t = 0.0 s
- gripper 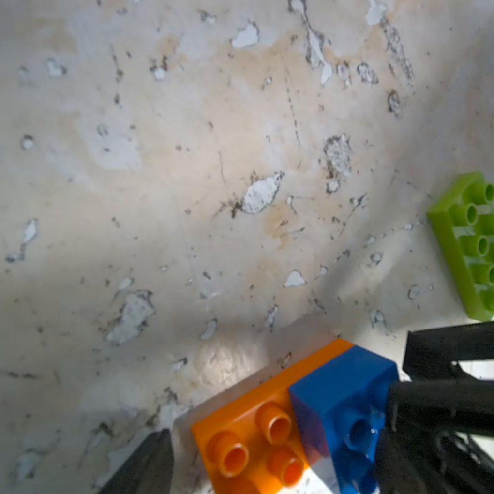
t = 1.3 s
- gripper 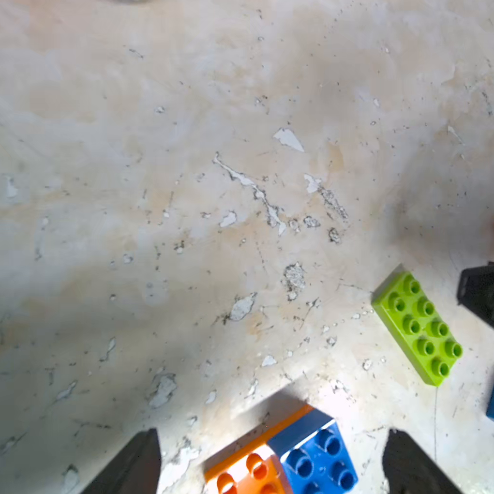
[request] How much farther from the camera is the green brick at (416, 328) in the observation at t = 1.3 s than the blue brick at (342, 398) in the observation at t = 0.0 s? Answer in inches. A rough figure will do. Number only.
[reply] 4
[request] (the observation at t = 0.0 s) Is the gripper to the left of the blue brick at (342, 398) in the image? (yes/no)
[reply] Yes
